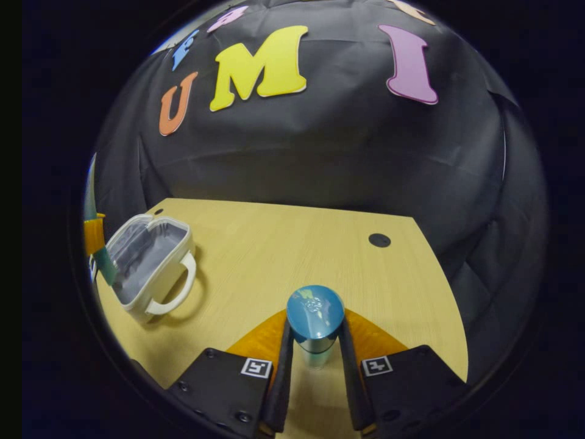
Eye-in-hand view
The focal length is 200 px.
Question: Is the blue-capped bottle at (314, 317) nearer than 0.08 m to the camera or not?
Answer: no

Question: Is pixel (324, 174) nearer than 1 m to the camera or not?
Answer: yes

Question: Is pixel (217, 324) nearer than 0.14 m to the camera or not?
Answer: no

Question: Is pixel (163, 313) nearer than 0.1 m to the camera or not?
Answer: no

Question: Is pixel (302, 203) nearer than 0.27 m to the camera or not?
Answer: no

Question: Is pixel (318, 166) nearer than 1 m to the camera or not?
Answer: yes

